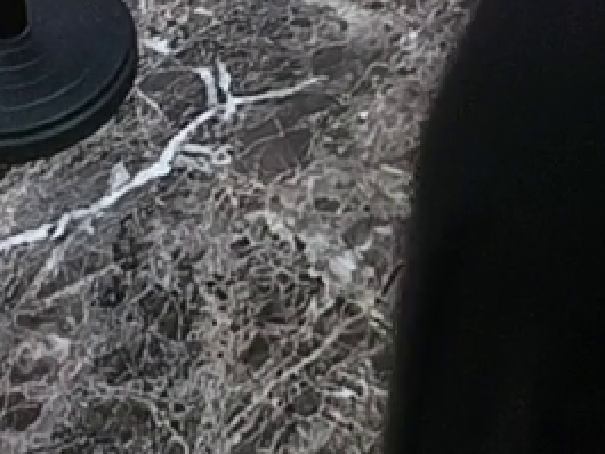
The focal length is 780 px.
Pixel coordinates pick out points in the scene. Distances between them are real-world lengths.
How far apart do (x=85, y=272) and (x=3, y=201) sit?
0.05m

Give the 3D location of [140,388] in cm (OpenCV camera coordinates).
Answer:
(-5.6, 5.6, 26.3)

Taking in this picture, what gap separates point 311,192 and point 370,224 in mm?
27

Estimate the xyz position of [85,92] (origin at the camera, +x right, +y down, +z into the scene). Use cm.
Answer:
(-9.0, -5.3, 31.1)

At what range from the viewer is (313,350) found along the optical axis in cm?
27.7

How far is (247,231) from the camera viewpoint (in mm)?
301

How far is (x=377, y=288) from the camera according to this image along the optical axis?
0.29 m

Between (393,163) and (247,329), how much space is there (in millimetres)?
98

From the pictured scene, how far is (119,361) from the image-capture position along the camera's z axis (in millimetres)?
268

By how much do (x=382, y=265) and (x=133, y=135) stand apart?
0.12 meters

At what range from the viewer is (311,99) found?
0.34 m

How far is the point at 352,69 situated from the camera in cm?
35.3

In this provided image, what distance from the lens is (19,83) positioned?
0.31 metres

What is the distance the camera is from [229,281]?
0.29 metres

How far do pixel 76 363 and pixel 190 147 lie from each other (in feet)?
0.34

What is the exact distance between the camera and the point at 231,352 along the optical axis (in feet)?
0.90

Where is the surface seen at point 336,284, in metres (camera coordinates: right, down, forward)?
(0.013, 0.021, 0.293)
